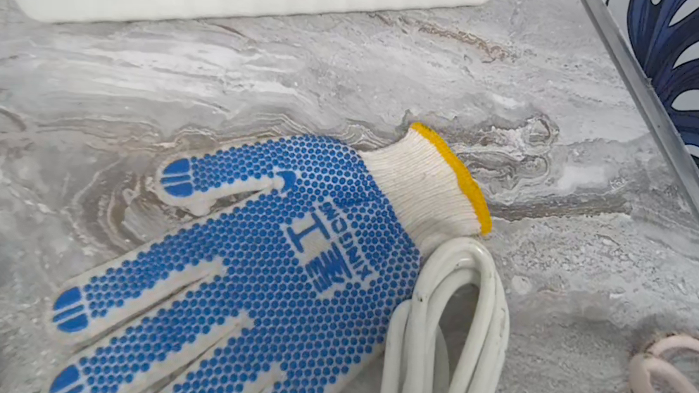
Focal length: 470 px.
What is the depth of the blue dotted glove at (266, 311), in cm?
22.2
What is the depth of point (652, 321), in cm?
26.1
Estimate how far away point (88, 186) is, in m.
0.248
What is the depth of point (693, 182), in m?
0.316
